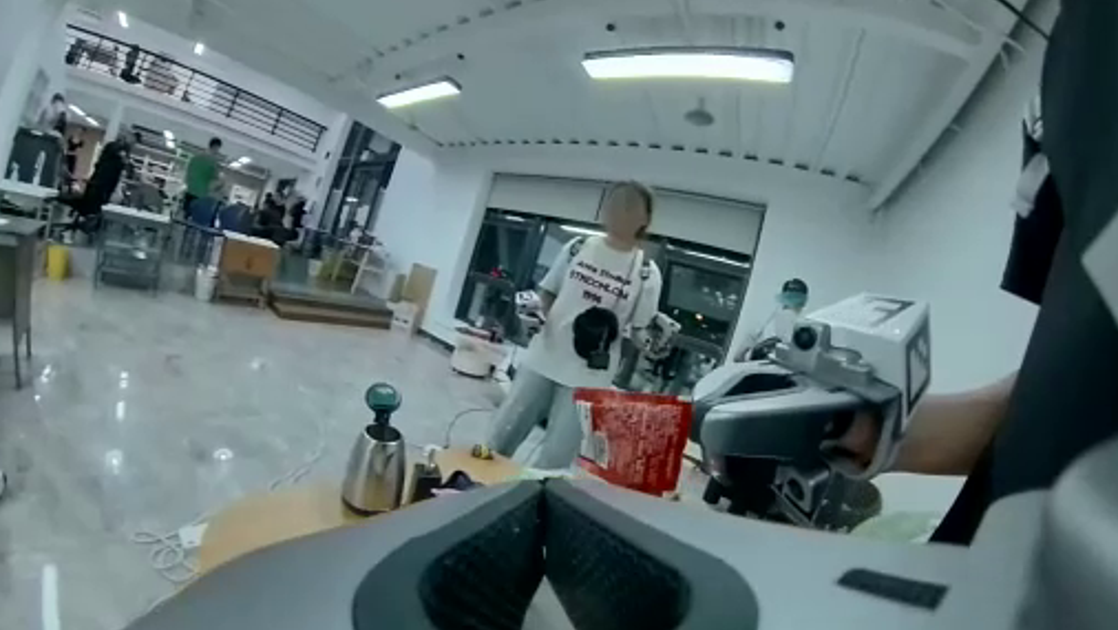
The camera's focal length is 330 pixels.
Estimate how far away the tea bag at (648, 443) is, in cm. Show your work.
True span: about 5.5 cm
Opposite edges: (583, 436), (684, 448)
Apparent span = sqrt((684 - 583)^2 + (448 - 436)^2) = 102 px
Depth = focal length * true span / apparent span = 330 * 5.5 / 102 = 17.8 cm
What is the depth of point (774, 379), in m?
0.193
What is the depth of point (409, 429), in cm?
204.5
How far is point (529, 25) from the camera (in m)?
1.872
